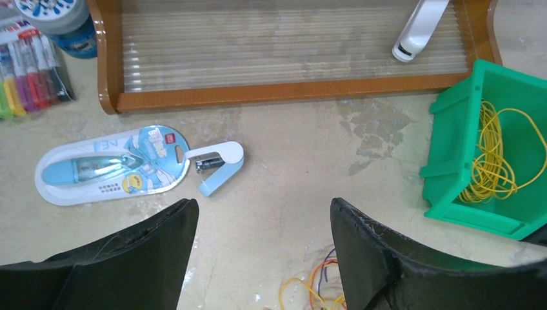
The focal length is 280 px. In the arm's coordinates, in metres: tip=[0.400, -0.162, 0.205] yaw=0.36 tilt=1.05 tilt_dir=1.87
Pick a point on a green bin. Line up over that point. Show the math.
Green bin: pixel (511, 217)
Where the gripper would land: (253, 212)
Offset right in the image ≈ 0.312 m
Offset up in the image ≈ -0.008 m
Image right, in the arm's axes = (cos(yaw), sin(yaw)) = (cos(0.36), sin(0.36)) = (0.936, 0.352)
Image up, in the arm's axes = (-sin(yaw), cos(yaw)) = (-0.352, 0.936)
Move = offset right × image right + offset up × image up = 0.312 × (0.936, 0.352) + (-0.008) × (-0.352, 0.936) = (0.295, 0.102) m
Goal = tip + move = (0.400, -0.162) + (0.295, 0.102) = (0.695, -0.060) m
Distance to move = √(0.295² + 0.102²) = 0.312 m
Already lined up (within 0.02 m)? 0.312 ≥ 0.02, so no
